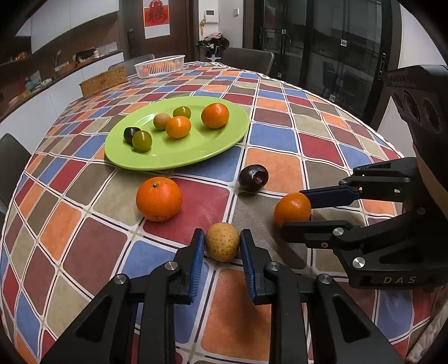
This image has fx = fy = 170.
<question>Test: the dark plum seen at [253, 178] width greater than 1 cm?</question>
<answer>Yes.</answer>
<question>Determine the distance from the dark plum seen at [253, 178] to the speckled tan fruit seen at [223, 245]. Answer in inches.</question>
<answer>2.8 in.</answer>
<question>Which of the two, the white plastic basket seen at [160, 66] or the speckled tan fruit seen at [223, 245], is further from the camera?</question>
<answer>The white plastic basket.</answer>
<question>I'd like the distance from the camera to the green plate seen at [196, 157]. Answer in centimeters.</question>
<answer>17.3 cm.</answer>
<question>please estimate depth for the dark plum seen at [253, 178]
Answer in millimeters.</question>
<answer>154 mm.</answer>
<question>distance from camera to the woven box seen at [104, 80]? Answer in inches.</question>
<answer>22.1 in.</answer>
